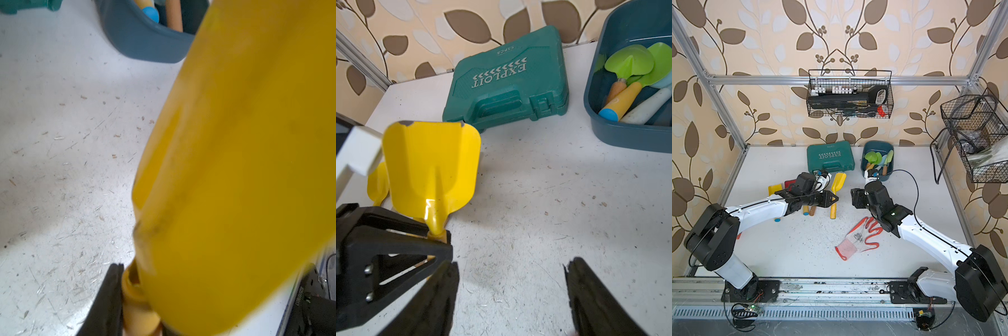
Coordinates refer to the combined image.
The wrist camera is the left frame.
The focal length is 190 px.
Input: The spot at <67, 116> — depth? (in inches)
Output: Somewhere near 7.2 in.
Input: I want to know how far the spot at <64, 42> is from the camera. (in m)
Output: Approximately 0.196 m.
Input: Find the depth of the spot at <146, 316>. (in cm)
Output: Around 6.8 cm.
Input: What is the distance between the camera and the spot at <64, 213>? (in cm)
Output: 16.2 cm from the camera.
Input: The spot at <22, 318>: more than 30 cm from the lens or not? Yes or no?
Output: No.
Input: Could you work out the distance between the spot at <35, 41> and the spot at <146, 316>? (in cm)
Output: About 24.1 cm apart.
